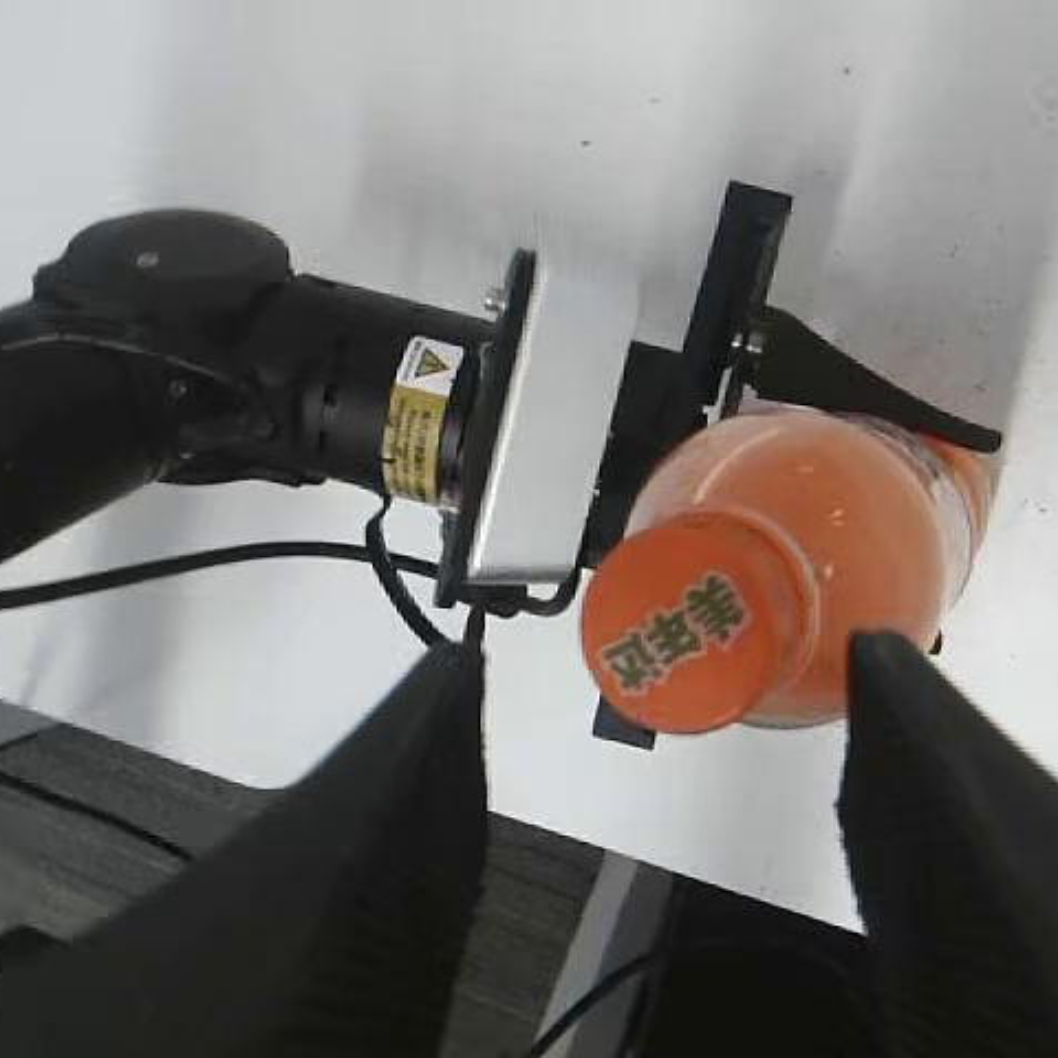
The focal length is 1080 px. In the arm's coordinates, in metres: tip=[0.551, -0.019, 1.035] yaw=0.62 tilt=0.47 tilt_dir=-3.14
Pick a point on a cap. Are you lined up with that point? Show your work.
Cap: pixel (682, 622)
Going straight down, the gripper lands at: (730, 656)
Error right in the picture: about -0.006 m
Error up in the picture: about 0.003 m
Picture right, in the arm's axes = (cos(yaw), sin(yaw)) = (cos(0.62), sin(0.62)) = (0.814, 0.581)
Picture up, in the arm's axes = (-sin(yaw), cos(yaw)) = (-0.581, 0.814)
Move = error right * picture right + error up * picture up = -0.006 * (0.814, 0.581) + 0.003 * (-0.581, 0.814) = (-0.007, -0.001) m
Target = tip + move = (0.551, -0.019) + (-0.007, -0.001) = (0.544, -0.020) m
Length of the move = sqrt((-0.007)^2 + (-0.001)^2) = 0.007 m
Lined up (within 0.02 m)? 0.007 < 0.02, so yes
